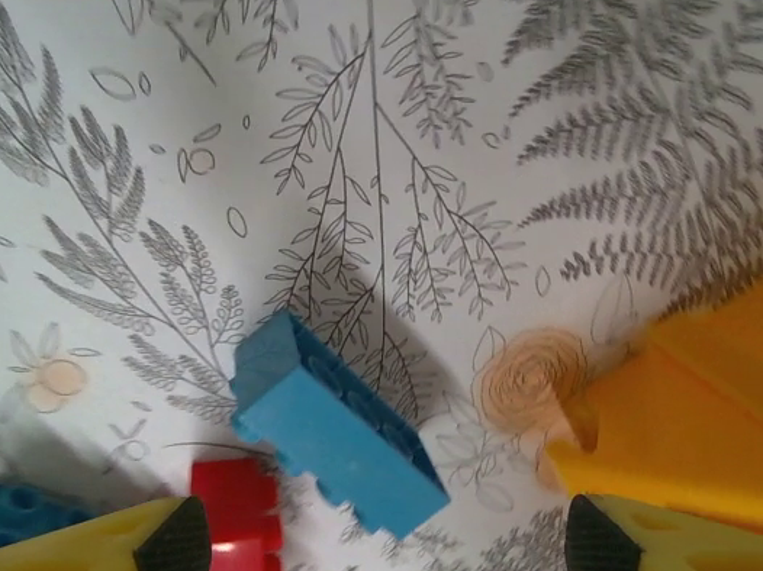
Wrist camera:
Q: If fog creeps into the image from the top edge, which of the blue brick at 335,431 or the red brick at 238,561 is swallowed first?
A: the blue brick
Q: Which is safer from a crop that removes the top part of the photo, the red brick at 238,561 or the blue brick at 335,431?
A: the red brick
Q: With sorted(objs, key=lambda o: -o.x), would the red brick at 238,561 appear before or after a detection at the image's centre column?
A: after
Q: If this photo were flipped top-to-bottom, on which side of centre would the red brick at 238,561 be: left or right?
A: left
